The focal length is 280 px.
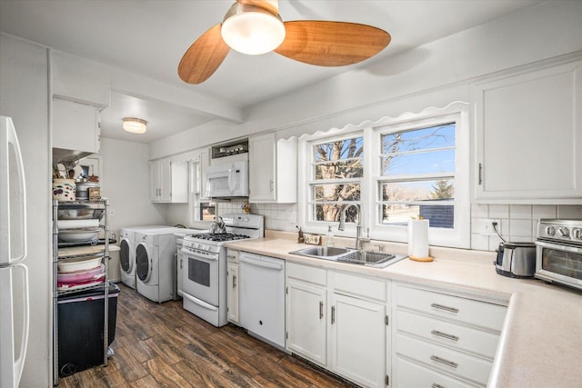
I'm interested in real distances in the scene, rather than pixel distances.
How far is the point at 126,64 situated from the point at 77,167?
2677mm

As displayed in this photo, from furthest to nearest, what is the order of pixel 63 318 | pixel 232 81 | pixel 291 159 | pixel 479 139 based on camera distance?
pixel 291 159 → pixel 232 81 → pixel 63 318 → pixel 479 139

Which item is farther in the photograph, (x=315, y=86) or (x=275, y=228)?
(x=275, y=228)

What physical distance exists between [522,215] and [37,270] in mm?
3356

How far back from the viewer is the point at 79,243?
232cm

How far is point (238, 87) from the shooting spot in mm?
2939

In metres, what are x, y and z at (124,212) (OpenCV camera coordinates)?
(-3.05, 0.33, 5.20)

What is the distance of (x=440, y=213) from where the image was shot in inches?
90.7

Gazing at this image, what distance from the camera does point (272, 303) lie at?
2568 mm

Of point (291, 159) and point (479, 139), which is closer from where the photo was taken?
point (479, 139)

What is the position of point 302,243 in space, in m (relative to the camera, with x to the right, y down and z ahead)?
(0.12, 0.53, 3.04)

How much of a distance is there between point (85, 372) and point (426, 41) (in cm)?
369

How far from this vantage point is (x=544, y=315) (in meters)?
1.12

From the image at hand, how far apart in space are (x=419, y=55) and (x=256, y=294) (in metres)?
2.46

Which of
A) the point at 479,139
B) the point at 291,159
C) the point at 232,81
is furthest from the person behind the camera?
the point at 291,159

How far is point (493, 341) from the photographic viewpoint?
147 cm

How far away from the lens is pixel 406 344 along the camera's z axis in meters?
1.77

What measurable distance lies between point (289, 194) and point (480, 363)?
7.22ft

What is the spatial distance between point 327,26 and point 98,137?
2.07 m

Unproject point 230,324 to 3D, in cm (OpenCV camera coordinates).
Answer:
(-66, 142, 308)

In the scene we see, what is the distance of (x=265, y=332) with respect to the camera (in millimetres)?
2625

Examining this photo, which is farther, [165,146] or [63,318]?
[165,146]

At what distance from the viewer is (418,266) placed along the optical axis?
6.40 ft
